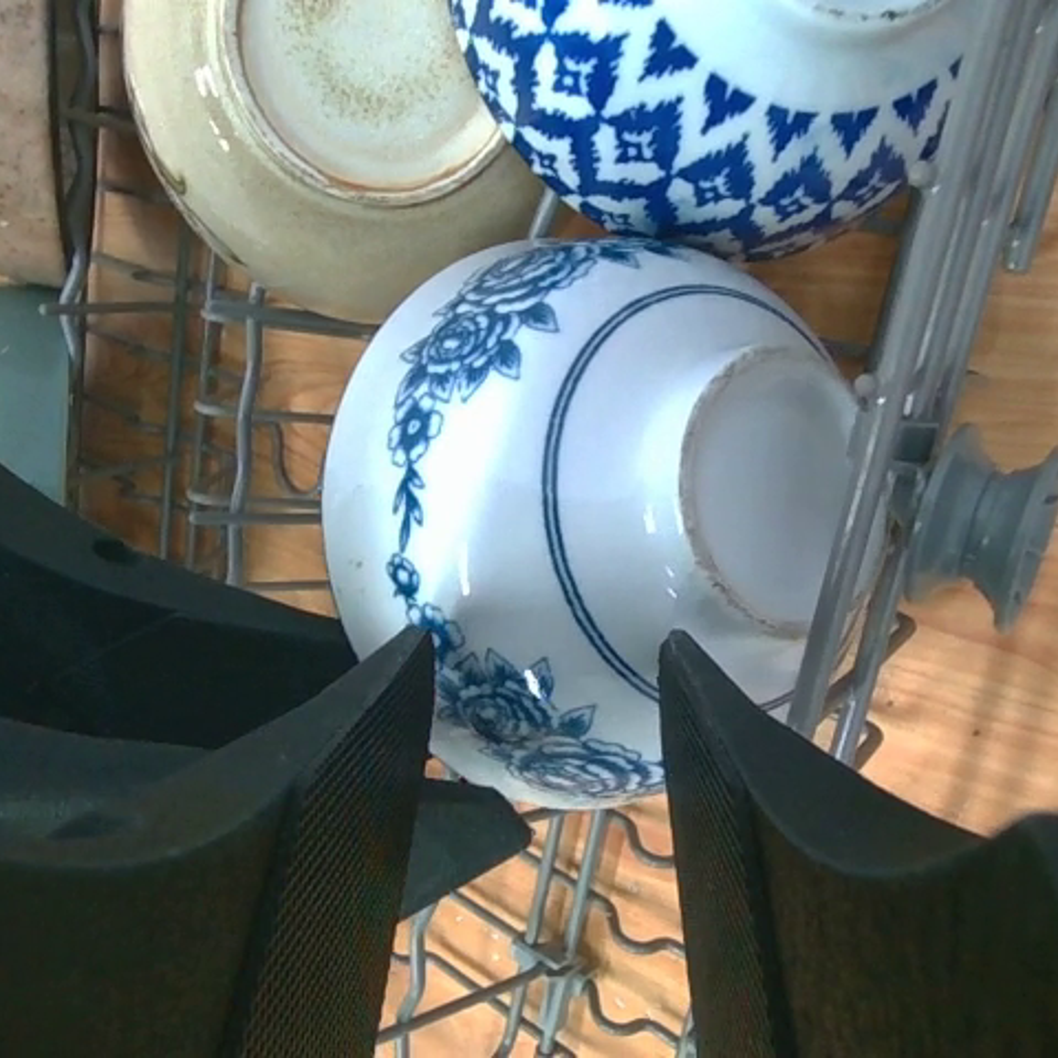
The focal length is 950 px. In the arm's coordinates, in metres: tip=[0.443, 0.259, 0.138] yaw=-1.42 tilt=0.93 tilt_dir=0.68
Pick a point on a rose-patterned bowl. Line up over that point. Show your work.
Rose-patterned bowl: pixel (587, 461)
Going straight down, the gripper lands at: (803, 562)
Error right in the picture ≈ 0.006 m (measured parallel to the ground, though from here the point appears left of the landing spot)
Error up in the picture ≈ 0.029 m
Picture right, in the arm's axes = (cos(yaw), sin(yaw)) = (cos(-1.42), sin(-1.42)) = (0.150, -0.989)
Picture up, in the arm's axes = (-sin(yaw), cos(yaw)) = (0.989, 0.150)
Move = error right × picture right + error up × picture up = 0.006 × (0.150, -0.989) + 0.029 × (0.989, 0.150) = (0.030, -0.002) m
Target = tip + move = (0.443, 0.259) + (0.030, -0.002) = (0.473, 0.257) m
Length of the move = √(0.030² + (-0.002)²) = 0.030 m
Lined up before moving (within 0.02 m)? 0.030 ≥ 0.02, so no
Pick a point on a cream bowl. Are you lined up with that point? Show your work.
Cream bowl: pixel (340, 170)
Going straight down, the gripper lands at: (803, 562)
Error right in the picture ≈ -0.057 m
Error up in the picture ≈ 0.084 m
Picture right, in the arm's axes = (cos(yaw), sin(yaw)) = (cos(-1.42), sin(-1.42)) = (0.150, -0.989)
Picture up, in the arm's axes = (-sin(yaw), cos(yaw)) = (0.989, 0.150)
Move = error right × picture right + error up × picture up = -0.057 × (0.150, -0.989) + 0.084 × (0.989, 0.150) = (0.075, 0.069) m
Target = tip + move = (0.443, 0.259) + (0.075, 0.069) = (0.518, 0.328) m
Length of the move = √(0.075² + 0.069²) = 0.102 m
Lined up (within 0.02 m)? 0.102 ≥ 0.02, so no
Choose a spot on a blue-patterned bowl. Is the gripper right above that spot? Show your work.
Blue-patterned bowl: pixel (724, 122)
Going straight down, the gripper lands at: (803, 562)
Error right in the picture ≈ 0.016 m (measured parallel to the ground, though from here the point appears left of the landing spot)
Error up in the picture ≈ 0.085 m
Picture right, in the arm's axes = (cos(yaw), sin(yaw)) = (cos(-1.42), sin(-1.42)) = (0.150, -0.989)
Picture up, in the arm's axes = (-sin(yaw), cos(yaw)) = (0.989, 0.150)
Move = error right × picture right + error up × picture up = 0.016 × (0.150, -0.989) + 0.085 × (0.989, 0.150) = (0.086, -0.003) m
Target = tip + move = (0.443, 0.259) + (0.086, -0.003) = (0.529, 0.256) m
Length of the move = √(0.086² + (-0.003)²) = 0.086 m
Lined up (within 0.02 m)? 0.086 ≥ 0.02, so no
